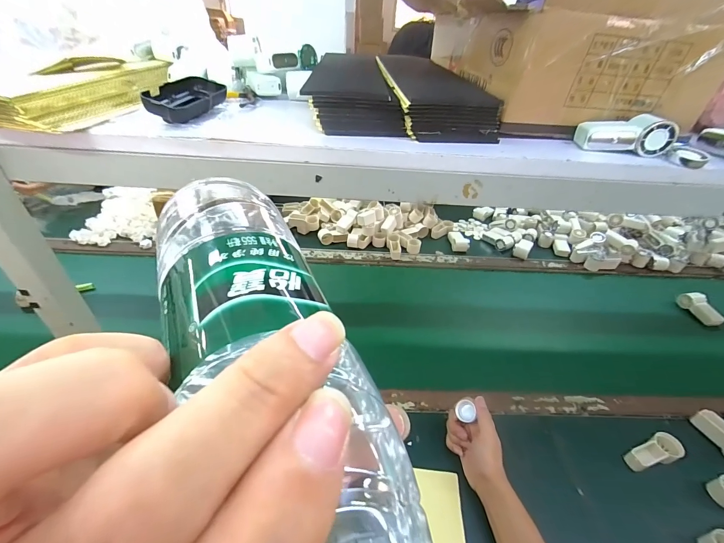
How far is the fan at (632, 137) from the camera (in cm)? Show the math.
Endpoints: (576, 127), (677, 139)
True span ≈ 12.2 cm
Span in the image = √((677 - 576)² + (139 - 127)²) = 102 px
Focal length ≈ 330 px
Distance from the camera = focal length × true span / span in the image = 330 × 12.2 / 102 = 39.5 cm
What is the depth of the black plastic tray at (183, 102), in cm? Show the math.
Endpoints: (150, 112), (224, 85)
True span ≈ 9.6 cm
Span in the image = √((224 - 150)² + (112 - 85)²) = 79 px
Distance from the camera = focal length × true span / span in the image = 330 × 9.6 / 79 = 40.1 cm
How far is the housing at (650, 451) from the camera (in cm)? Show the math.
Endpoints: (627, 466), (679, 440)
True span ≈ 9.3 cm
Span in the image = √((679 - 627)² + (466 - 440)²) = 58 px
Distance from the camera = focal length × true span / span in the image = 330 × 9.3 / 58 = 52.9 cm
